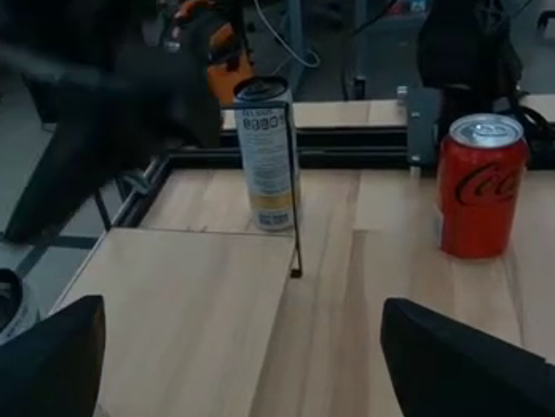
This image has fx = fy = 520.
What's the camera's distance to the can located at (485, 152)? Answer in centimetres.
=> 41 centimetres
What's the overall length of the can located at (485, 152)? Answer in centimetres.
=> 13 centimetres
